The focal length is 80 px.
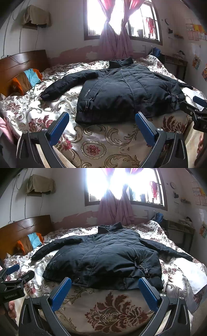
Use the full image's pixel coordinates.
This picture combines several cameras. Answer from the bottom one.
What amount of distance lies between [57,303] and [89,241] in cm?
61.4

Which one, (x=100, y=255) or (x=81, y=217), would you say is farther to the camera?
(x=81, y=217)

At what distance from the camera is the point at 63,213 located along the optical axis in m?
1.416

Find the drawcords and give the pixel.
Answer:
(146, 272)

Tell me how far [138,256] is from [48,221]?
192.1 centimetres

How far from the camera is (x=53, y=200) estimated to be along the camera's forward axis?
125.9 cm

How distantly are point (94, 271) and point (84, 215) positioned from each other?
151.6 cm

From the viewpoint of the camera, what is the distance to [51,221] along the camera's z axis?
149.7 cm

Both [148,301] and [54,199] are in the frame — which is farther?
[54,199]

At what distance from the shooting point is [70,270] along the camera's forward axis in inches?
10.26

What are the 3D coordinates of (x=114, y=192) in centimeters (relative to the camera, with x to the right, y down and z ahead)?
(19.3, -122.1, 120.5)

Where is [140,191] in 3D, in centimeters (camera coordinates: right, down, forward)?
(74.8, -132.0, 112.1)

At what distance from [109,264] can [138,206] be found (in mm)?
1533

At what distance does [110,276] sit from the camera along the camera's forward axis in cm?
21.5

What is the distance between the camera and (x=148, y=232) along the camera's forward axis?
1.045 meters

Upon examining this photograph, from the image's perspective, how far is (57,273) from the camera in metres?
0.272

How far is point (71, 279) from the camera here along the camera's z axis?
243 mm
